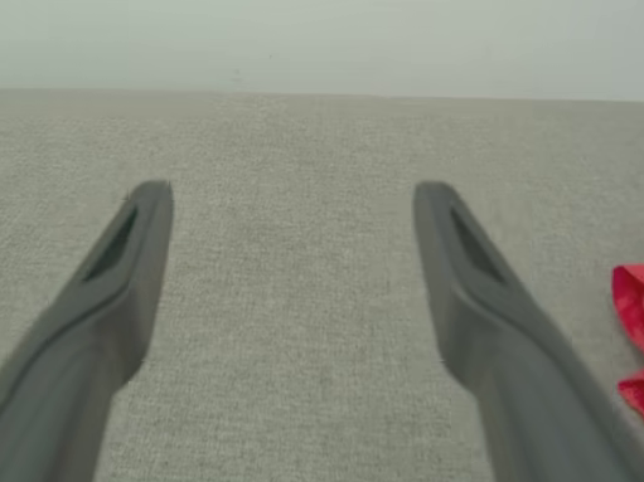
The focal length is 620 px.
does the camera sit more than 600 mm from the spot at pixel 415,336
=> No
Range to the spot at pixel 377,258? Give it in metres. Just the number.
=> 0.329
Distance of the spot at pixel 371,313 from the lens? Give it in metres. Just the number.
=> 0.299
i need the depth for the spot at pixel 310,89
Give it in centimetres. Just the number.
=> 67.9
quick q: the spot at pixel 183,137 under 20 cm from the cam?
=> No
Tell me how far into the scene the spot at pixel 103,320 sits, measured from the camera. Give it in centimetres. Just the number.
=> 7.8
